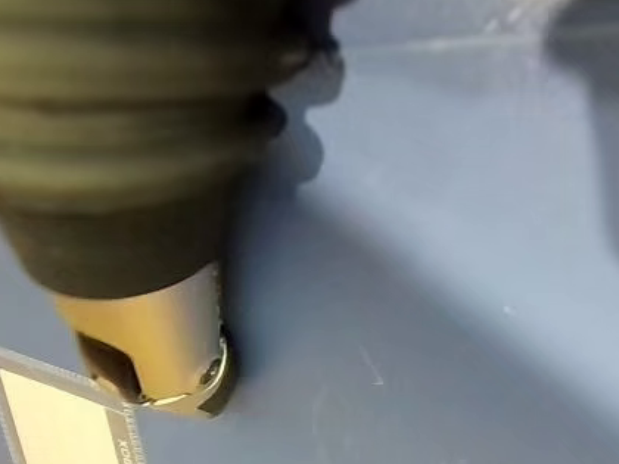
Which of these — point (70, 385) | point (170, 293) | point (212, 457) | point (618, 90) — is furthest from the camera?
point (70, 385)

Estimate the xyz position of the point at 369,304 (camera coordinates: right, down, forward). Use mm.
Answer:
(13, 15, 97)

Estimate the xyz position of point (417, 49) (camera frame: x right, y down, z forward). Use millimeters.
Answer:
(16, -27, 67)

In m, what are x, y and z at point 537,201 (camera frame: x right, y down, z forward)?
(0.041, -0.006, 0.081)

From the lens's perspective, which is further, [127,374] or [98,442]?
[98,442]

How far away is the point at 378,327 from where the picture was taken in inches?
3.84

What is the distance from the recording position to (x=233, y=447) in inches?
4.94

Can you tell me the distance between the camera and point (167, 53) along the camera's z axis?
61 mm

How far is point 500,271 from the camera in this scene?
0.087 m

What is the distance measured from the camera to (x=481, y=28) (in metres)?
0.062

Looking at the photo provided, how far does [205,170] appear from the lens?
0.261ft

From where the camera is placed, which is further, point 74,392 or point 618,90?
point 74,392

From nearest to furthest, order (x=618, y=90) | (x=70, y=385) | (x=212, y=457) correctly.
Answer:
(x=618, y=90)
(x=212, y=457)
(x=70, y=385)

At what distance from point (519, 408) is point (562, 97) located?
0.060 metres

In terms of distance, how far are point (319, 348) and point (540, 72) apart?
0.069m

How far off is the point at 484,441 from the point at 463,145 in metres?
0.061

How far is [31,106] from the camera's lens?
0.214ft

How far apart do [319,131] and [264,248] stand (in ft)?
0.098

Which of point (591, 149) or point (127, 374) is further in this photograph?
point (127, 374)

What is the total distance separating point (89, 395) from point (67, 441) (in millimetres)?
30

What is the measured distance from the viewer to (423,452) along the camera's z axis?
0.331ft

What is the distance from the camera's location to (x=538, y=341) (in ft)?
0.283

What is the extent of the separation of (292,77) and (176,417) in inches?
3.87
